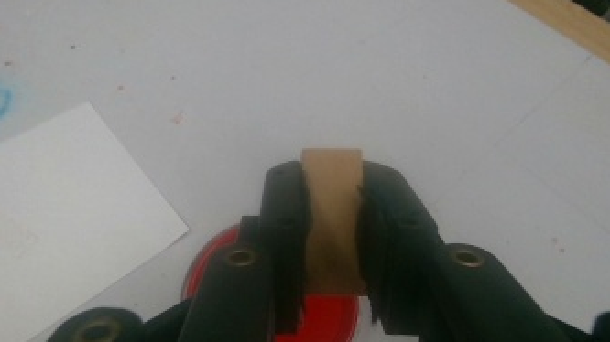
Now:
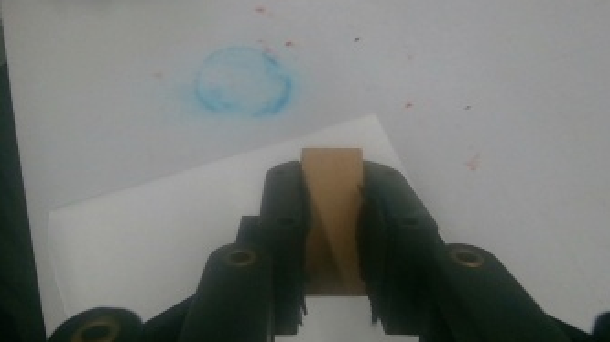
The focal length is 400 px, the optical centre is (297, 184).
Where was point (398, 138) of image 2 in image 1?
[111, 114]
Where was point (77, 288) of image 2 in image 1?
out of view
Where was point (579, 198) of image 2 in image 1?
[267, 122]
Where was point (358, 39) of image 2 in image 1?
[74, 46]
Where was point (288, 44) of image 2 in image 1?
[7, 64]
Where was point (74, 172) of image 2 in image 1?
out of view
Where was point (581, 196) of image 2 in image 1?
[269, 121]
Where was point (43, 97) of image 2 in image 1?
out of view
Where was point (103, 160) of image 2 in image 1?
out of view
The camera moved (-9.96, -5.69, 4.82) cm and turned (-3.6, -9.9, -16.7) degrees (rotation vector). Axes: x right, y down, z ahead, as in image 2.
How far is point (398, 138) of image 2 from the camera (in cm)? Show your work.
In image 1: (111, 114)
Lens distortion: small
Corrected for the turn = (111, 114) rotated by (3.6, 9.9, 16.7) degrees = (216, 54)
Parallax in x = 216 − 398 = -182 px
Pixels from centre = 216 − 297 = -81 px
Depth = (focal length × move right − pixels from centre × move ahead) / parallax = (400 × (-9.96) − (-81) × 4.82) / (-182) = (-3984 − (-390.42)) / (-182) = -3593.58 / (-182) = 19.7 cm
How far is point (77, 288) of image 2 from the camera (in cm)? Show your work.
In image 1: out of view, so can't triangulate
Estimated depth ≈ 15.2 cm
